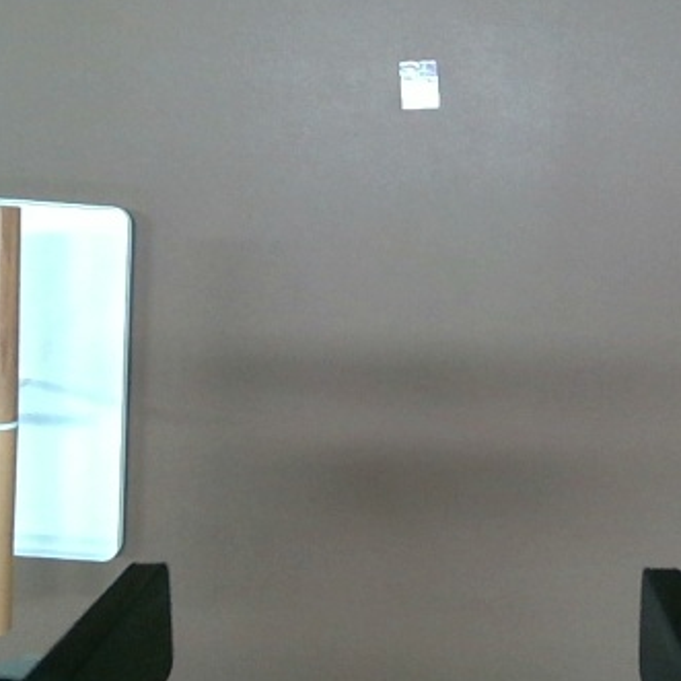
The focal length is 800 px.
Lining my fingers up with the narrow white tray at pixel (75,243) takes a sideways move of ten inches to the left.
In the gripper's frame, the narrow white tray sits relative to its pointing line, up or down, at two inches up.
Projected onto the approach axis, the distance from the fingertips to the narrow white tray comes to fourteen inches.
